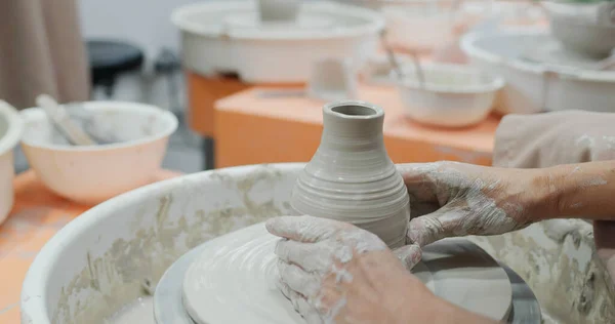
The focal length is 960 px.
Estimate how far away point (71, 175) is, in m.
1.372
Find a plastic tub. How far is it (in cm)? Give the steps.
Location: (100, 159)
Endpoints: (29, 161), (174, 130)
Span in the image = sqrt((174 - 29)**2 + (161 - 130)**2) = 148 px
True span ~ 21.8 cm
Depth = focal length * true span / span in the image = 960 * 21.8 / 148 = 141.4 cm
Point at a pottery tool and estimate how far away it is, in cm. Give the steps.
Location: (64, 121)
Endpoints: (39, 95), (87, 145)
Span in the image = sqrt((87 - 39)**2 + (145 - 95)**2) = 69 px
True span ~ 10.5 cm
Depth = focal length * true span / span in the image = 960 * 10.5 / 69 = 146.1 cm
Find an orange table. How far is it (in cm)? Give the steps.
Location: (302, 131)
Endpoints: (214, 125), (493, 139)
Span in the image = sqrt((493 - 214)**2 + (139 - 125)**2) = 279 px
True span ~ 49.5 cm
Depth = focal length * true span / span in the image = 960 * 49.5 / 279 = 170.3 cm
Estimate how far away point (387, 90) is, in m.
1.899
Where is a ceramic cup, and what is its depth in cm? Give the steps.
Location: (332, 80)
Endpoints: (308, 83), (356, 77)
Span in the image = sqrt((356 - 308)**2 + (83 - 77)**2) = 48 px
True span ~ 9.2 cm
Depth = focal length * true span / span in the image = 960 * 9.2 / 48 = 184.0 cm
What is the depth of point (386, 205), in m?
1.086
